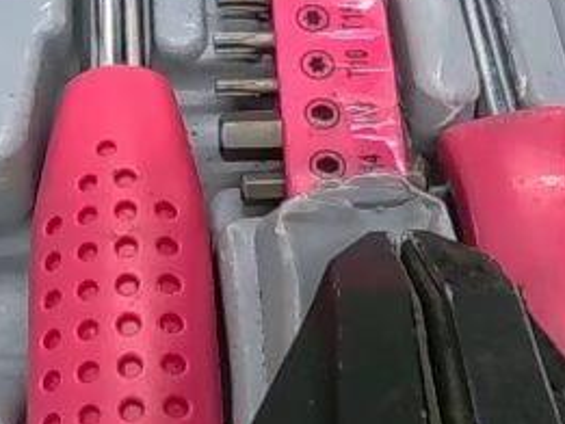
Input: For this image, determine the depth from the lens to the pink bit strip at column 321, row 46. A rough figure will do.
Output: 4in
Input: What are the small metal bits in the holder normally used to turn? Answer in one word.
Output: Screws
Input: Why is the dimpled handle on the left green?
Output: The dimpled handle on the left is actually pink, not green.
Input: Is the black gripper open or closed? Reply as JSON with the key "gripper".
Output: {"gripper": "closed"}
